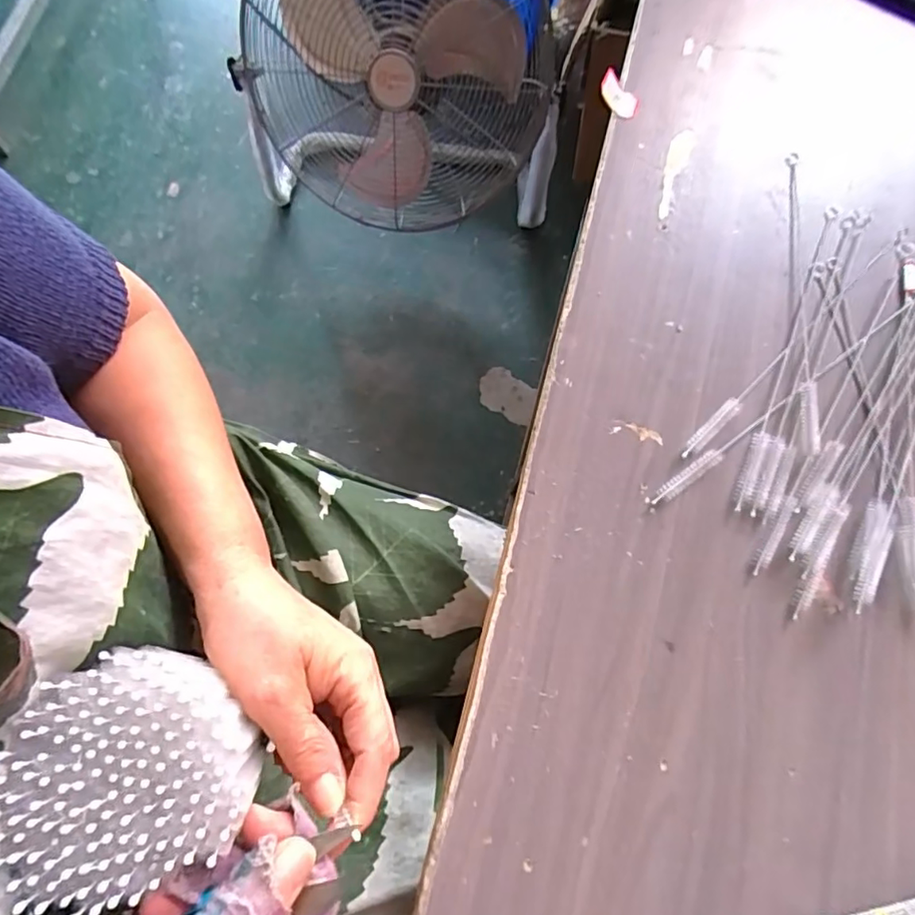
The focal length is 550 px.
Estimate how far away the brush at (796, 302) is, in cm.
37.7
